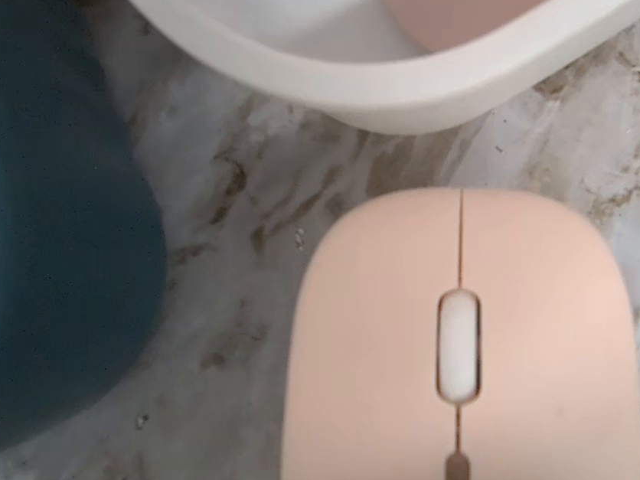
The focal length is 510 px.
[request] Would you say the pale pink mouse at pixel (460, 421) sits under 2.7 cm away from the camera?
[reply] No.
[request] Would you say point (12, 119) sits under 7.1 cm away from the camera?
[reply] No.
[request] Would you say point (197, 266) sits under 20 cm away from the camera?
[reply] Yes.
